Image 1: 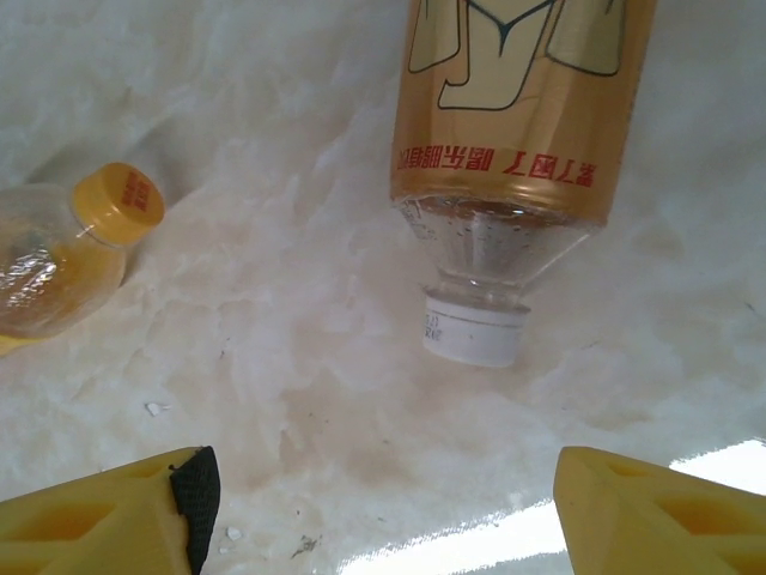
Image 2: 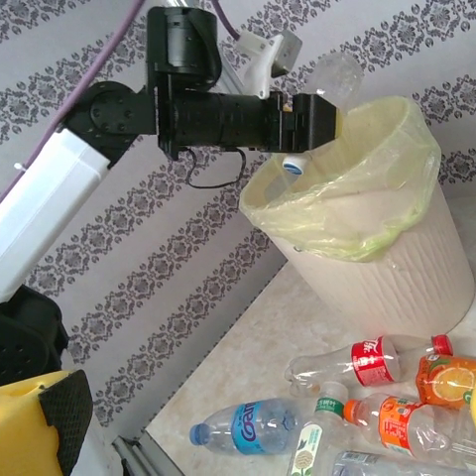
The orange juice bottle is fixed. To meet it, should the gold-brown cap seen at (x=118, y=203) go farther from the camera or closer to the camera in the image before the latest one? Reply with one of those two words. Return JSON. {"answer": "closer"}
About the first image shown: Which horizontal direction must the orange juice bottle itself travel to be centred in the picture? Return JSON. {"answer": "left"}
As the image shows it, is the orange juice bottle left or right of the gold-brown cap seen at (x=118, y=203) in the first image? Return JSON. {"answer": "right"}
